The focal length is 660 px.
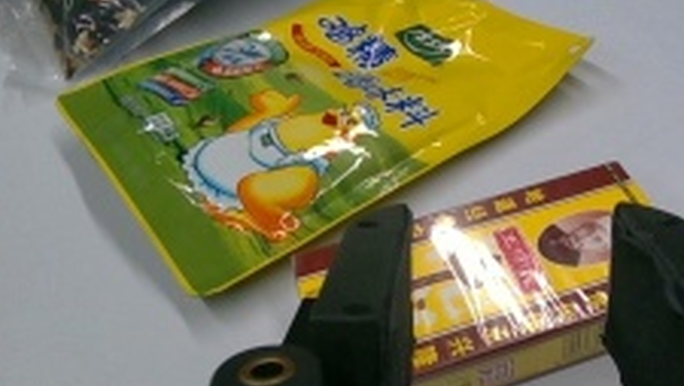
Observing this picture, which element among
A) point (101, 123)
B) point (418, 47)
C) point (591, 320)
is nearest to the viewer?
point (591, 320)

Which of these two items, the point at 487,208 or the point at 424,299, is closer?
the point at 424,299

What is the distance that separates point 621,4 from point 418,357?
0.818 feet

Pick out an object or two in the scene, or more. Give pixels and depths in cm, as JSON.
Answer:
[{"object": "yellow pouch", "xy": [299, 135], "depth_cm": 27.5}, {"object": "box", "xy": [497, 299], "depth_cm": 19.5}]

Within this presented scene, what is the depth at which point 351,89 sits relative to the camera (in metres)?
0.298

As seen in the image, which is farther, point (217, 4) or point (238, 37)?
point (217, 4)

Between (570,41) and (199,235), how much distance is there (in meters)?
0.183

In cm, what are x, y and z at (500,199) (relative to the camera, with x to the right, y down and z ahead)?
(5.5, 0.2, 22.5)

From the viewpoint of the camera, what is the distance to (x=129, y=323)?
24.9 centimetres

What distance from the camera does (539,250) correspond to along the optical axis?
0.205 metres

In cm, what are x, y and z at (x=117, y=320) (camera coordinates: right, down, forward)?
(-7.8, 4.6, 25.1)

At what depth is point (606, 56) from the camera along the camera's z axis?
1.019 feet

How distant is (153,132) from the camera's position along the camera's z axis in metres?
0.286

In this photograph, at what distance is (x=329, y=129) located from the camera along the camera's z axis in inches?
10.86

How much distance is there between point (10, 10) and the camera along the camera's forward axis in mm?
436

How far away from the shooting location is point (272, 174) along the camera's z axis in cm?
26.1

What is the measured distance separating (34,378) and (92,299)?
0.108 feet

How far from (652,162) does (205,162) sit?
0.179 m
